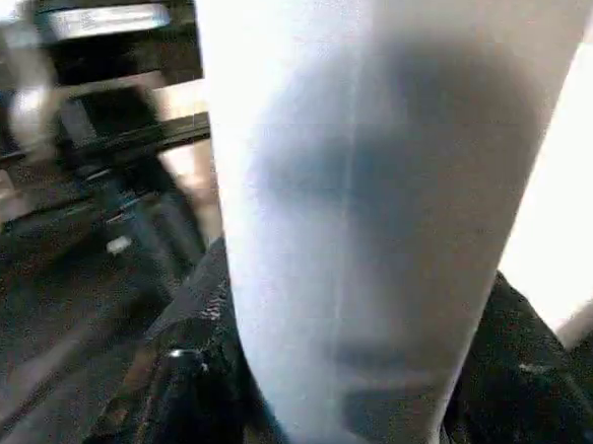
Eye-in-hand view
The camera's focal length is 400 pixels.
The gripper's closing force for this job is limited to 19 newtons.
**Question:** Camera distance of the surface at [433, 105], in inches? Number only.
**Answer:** 1.6

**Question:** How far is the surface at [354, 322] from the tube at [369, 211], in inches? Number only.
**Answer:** 0.7

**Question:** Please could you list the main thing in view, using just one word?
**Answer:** Tube

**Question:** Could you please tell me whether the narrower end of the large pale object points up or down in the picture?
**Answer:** Its narrower end points down in the picture.

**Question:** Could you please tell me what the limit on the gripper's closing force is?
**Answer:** 19 newtons

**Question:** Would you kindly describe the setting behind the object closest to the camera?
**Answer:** It is a blurry, cluttered area with dark equipment on the left and a bright patch on the right.

